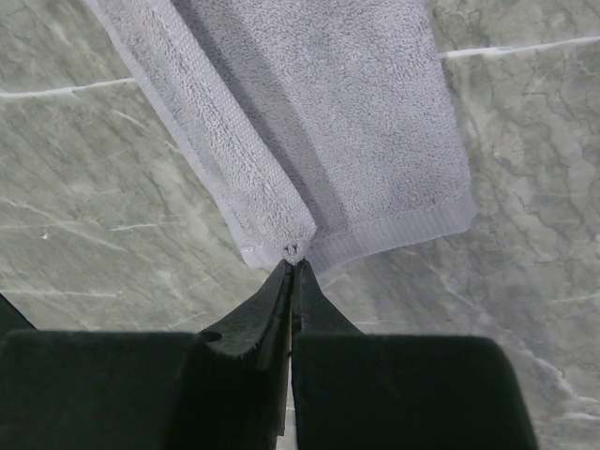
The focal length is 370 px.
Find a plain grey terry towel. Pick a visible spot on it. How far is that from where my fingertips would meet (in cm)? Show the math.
Where the fingertips would meet: at (294, 268), depth: about 14.9 cm
Plain grey terry towel: at (307, 108), depth: about 15.9 cm
Forward = object depth - fingertip depth = 15.9 - 14.9 = 1.0 cm
Right of the fingertips: about 0.5 cm
Down from the fingertips: about -6.8 cm
Total distance = sqrt(forward^2 + right^2 + down^2) = sqrt(1.0^2 + 0.5^2 + (-6.8)^2) = 6.9 cm
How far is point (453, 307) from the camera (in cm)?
20.1
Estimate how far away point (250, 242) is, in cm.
19.1
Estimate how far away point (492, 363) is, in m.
0.032
